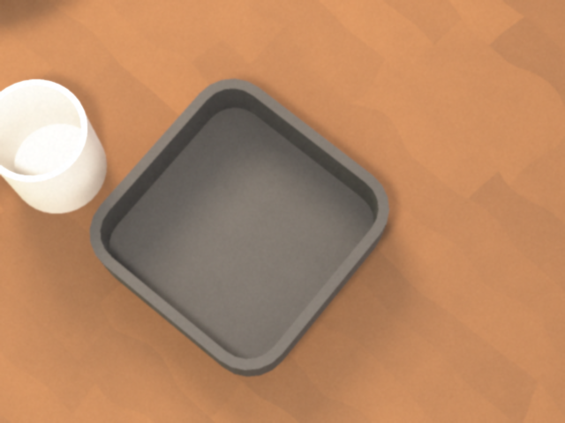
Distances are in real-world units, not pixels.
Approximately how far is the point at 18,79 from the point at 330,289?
28.0cm

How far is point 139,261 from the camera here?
0.784 m

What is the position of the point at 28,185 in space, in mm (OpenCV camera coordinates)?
(-163, -17, 725)

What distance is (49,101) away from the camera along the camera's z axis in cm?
76.2

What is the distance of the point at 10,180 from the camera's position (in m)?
0.728

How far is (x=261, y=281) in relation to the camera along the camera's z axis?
781 mm

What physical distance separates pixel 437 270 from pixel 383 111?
0.402ft

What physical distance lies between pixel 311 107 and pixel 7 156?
217mm

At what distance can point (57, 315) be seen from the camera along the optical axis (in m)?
0.778

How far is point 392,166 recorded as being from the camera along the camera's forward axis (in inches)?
31.65

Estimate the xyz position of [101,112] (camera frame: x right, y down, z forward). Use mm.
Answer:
(-130, -72, 814)

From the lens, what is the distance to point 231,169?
2.626 ft

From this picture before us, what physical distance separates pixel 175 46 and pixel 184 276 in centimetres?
17.3

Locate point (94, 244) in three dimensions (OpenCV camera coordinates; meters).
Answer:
(-0.124, 0.022, 0.747)

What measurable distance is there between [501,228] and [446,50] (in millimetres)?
139

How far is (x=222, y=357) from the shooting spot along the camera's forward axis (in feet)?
2.389

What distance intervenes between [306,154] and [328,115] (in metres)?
0.035

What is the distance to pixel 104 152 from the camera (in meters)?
0.804
